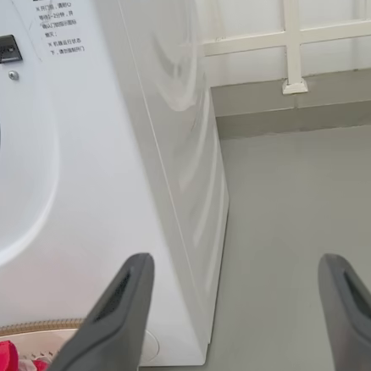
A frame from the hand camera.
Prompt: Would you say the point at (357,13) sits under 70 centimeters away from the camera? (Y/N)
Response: N

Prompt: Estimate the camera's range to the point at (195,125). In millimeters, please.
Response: Approximately 636 millimeters.

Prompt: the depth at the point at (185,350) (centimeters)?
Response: Depth: 56.1 centimeters.

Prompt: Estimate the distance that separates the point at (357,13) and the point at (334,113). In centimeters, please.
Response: Estimated: 29.8 centimeters.

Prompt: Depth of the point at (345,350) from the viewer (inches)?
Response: It's about 3.1 inches away.

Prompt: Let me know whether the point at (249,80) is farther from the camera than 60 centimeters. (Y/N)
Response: Y

